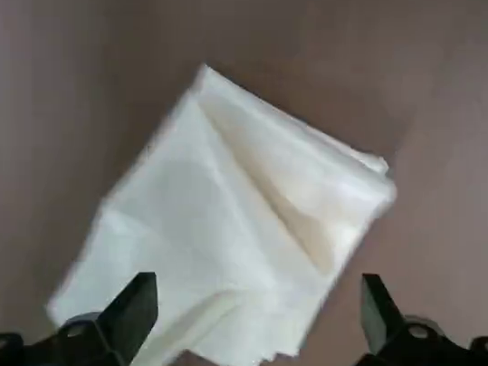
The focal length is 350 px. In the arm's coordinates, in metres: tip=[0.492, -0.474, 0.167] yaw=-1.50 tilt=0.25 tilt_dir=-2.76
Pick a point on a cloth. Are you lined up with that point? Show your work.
Cloth: at (244, 206)
Going straight down, the gripper lands at: (258, 164)
Offset right in the picture ≈ -0.013 m
Offset up in the picture ≈ -0.038 m
Picture right, in the arm's axes = (cos(yaw), sin(yaw)) = (cos(-1.50), sin(-1.50)) = (0.071, -0.997)
Picture up, in the arm's axes = (-sin(yaw), cos(yaw)) = (0.997, 0.071)
Move = offset right · picture right + offset up · picture up = -0.013 · (0.071, -0.997) + (-0.038) · (0.997, 0.071) = (-0.039, 0.010) m
Target = tip + move = (0.492, -0.474) + (-0.039, 0.010) = (0.453, -0.464) m
Distance to move = √((-0.039)² + 0.010²) = 0.040 m
Lined up (within 0.02 m)? 0.040 ≥ 0.02, so no
